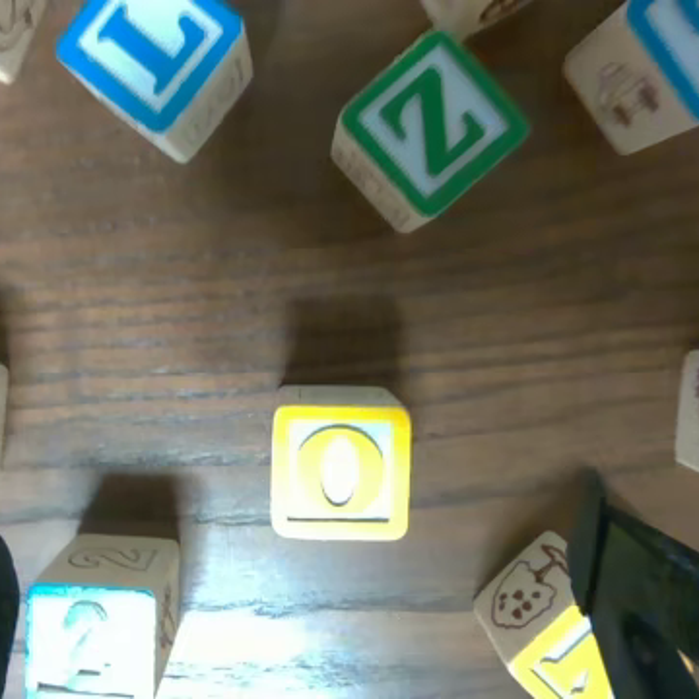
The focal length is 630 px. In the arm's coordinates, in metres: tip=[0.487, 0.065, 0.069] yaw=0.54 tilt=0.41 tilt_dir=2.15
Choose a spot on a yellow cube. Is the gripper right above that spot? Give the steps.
Yellow cube: at (554, 632)
Spot straight below the gripper: (282, 501)
Gap right in the image: about 0.061 m
Gap up in the image: about -0.029 m
Image right, in the arm's axes = (cos(yaw), sin(yaw)) = (cos(0.54), sin(0.54)) = (0.858, 0.514)
Image up, in the arm's axes = (-sin(yaw), cos(yaw)) = (-0.514, 0.858)
Move = gap right * image right + gap up * image up = 0.061 * (0.858, 0.514) + (-0.029) * (-0.514, 0.858) = (0.067, 0.006) m
New position = tip + move = (0.487, 0.065) + (0.067, 0.006) = (0.554, 0.071) m
Distance to move = sqrt(0.067^2 + 0.006^2) = 0.067 m
Lined up (within 0.02 m)? 0.067 >= 0.02, so no
